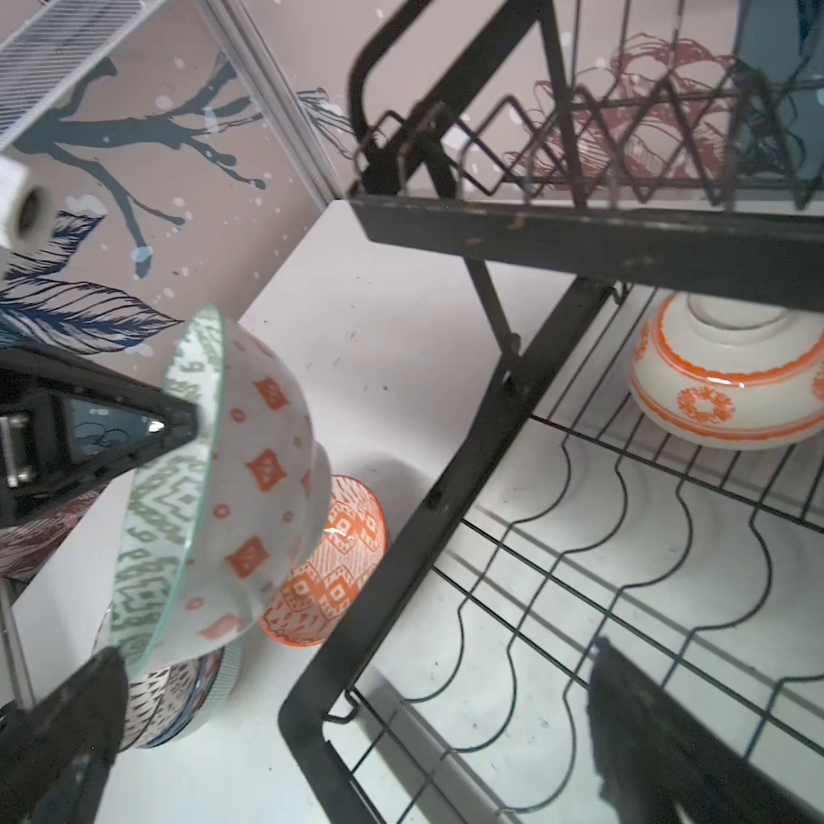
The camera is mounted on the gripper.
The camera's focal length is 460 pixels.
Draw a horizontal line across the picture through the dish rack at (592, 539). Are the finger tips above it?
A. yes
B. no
B.
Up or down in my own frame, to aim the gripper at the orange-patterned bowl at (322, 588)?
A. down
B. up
A.
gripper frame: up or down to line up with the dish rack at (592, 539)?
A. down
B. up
A.
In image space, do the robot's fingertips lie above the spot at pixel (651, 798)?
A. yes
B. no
A.
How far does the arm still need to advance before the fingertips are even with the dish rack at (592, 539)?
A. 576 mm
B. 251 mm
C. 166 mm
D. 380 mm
C.
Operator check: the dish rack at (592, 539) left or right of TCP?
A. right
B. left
A.
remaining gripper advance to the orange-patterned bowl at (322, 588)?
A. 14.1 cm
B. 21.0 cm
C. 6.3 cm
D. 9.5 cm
B.
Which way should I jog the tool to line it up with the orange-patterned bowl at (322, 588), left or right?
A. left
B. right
A.
